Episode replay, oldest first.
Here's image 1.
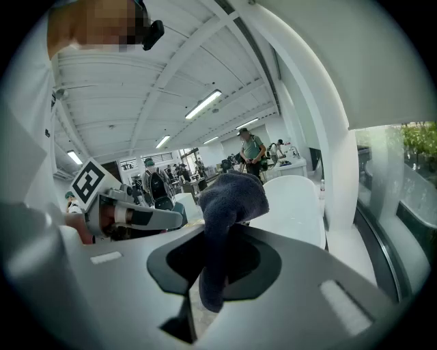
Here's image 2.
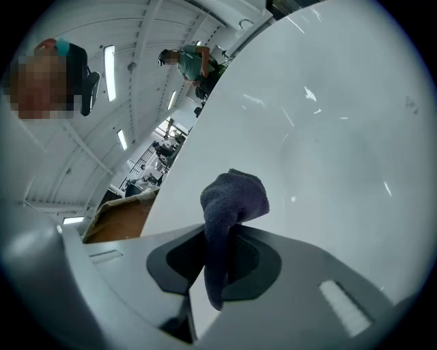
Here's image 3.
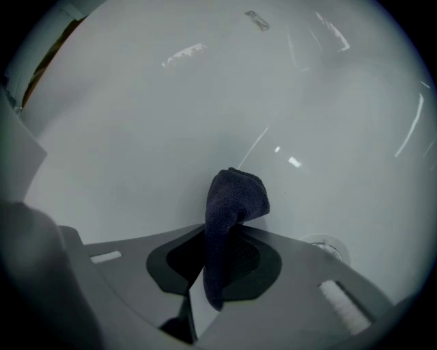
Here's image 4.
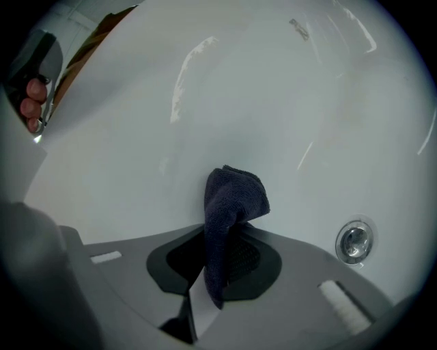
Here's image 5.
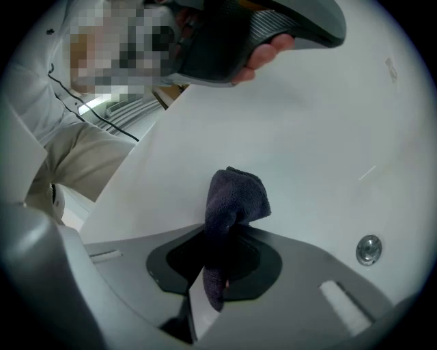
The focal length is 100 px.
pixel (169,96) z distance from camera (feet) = 0.8
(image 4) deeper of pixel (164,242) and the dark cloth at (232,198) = dark cloth at (232,198)
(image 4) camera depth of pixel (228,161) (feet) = 0.5
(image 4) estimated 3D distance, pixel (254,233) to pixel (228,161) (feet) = 0.3
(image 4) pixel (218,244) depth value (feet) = 0.3
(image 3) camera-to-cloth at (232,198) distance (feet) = 0.3
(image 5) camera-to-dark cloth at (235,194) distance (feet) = 0.3
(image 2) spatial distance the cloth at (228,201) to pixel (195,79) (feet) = 5.2
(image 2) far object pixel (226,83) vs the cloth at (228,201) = pixel (226,83)
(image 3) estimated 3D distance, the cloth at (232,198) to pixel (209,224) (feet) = 0.1
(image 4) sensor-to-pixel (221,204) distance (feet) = 0.3
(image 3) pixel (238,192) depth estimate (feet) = 0.3
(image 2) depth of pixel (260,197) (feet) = 0.3
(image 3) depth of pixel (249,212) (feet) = 0.3
